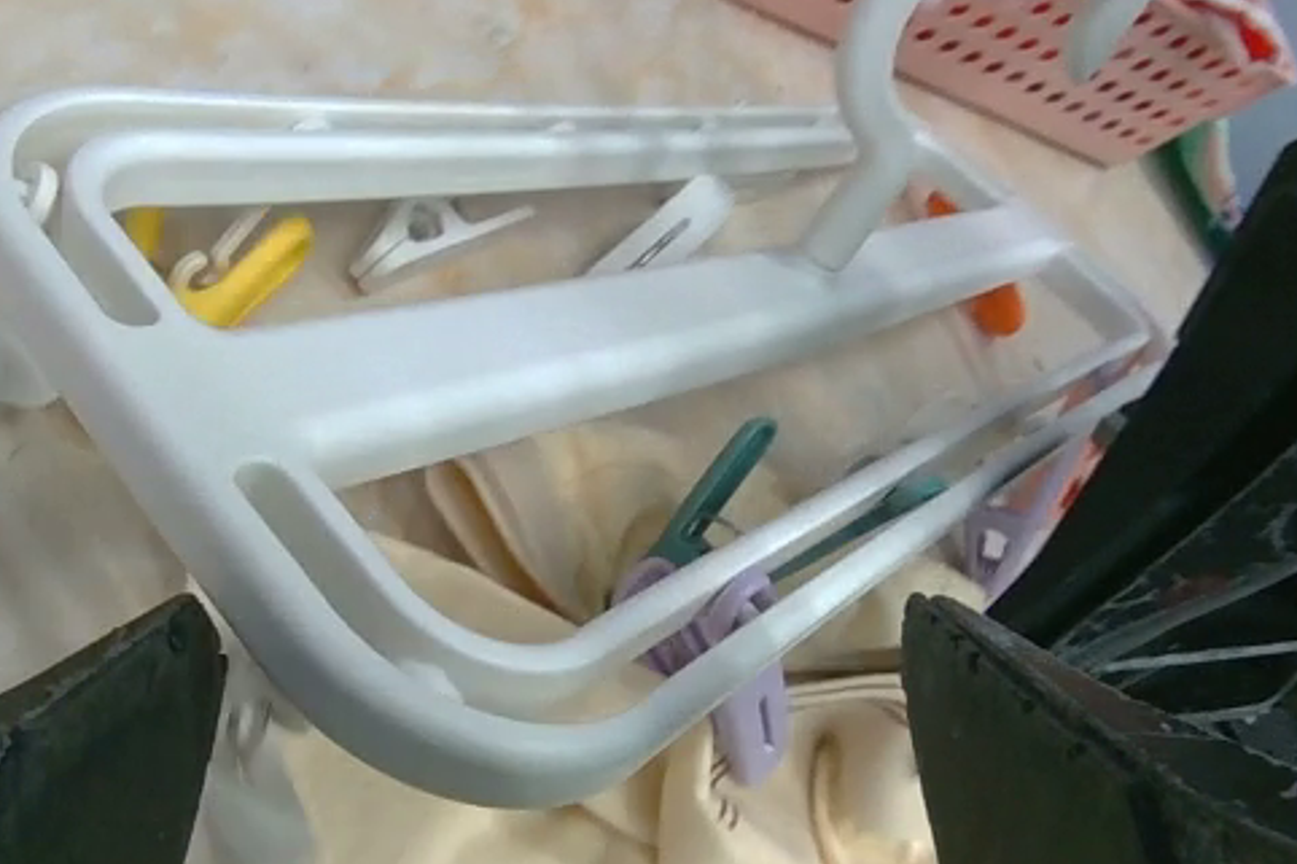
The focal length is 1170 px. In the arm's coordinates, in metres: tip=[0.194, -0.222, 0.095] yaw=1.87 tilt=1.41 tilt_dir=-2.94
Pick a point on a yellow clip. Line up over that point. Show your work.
Yellow clip: at (243, 294)
Where the gripper would land: (312, 773)
Error right in the image ≈ -0.033 m
Error up in the image ≈ 0.081 m
Image right, in the arm's axes = (cos(yaw), sin(yaw)) = (cos(1.87), sin(1.87)) = (-0.295, 0.956)
Image up, in the arm's axes = (-sin(yaw), cos(yaw)) = (-0.956, -0.295)
Move = error right × image right + error up × image up = -0.033 × (-0.295, 0.956) + 0.081 × (-0.956, -0.295) = (-0.068, -0.055) m
New position = tip + move = (0.194, -0.222) + (-0.068, -0.055) = (0.126, -0.277) m
Distance to move = √((-0.068)² + (-0.055)²) = 0.087 m
Lined up before moving (within 0.02 m)? 0.087 ≥ 0.02, so no
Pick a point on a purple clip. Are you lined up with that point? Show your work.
Purple clip: at (757, 730)
Where the gripper would land: (312, 773)
Error right in the image ≈ 0.071 m
Error up in the image ≈ 0.010 m
Image right, in the arm's axes = (cos(yaw), sin(yaw)) = (cos(1.87), sin(1.87)) = (-0.295, 0.956)
Image up, in the arm's axes = (-sin(yaw), cos(yaw)) = (-0.956, -0.295)
Move = error right × image right + error up × image up = 0.071 × (-0.295, 0.956) + 0.010 × (-0.956, -0.295) = (-0.031, 0.065) m
New position = tip + move = (0.194, -0.222) + (-0.031, 0.065) = (0.163, -0.157) m
Distance to move = √((-0.031)² + 0.065²) = 0.072 m
Lined up (within 0.02 m)? 0.072 ≥ 0.02, so no
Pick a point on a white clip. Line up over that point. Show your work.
White clip: at (426, 227)
Where the gripper would land: (312, 773)
Error right in the image ≈ 0.009 m
Error up in the image ≈ 0.126 m
Image right, in the arm's axes = (cos(yaw), sin(yaw)) = (cos(1.87), sin(1.87)) = (-0.295, 0.956)
Image up, in the arm's axes = (-sin(yaw), cos(yaw)) = (-0.956, -0.295)
Move = error right × image right + error up × image up = 0.009 × (-0.295, 0.956) + 0.126 × (-0.956, -0.295) = (-0.123, -0.029) m
New position = tip + move = (0.194, -0.222) + (-0.123, -0.029) = (0.071, -0.251) m
Distance to move = √((-0.123)² + (-0.029)²) = 0.126 m
Lined up before moving (within 0.02 m)? 0.126 ≥ 0.02, so no
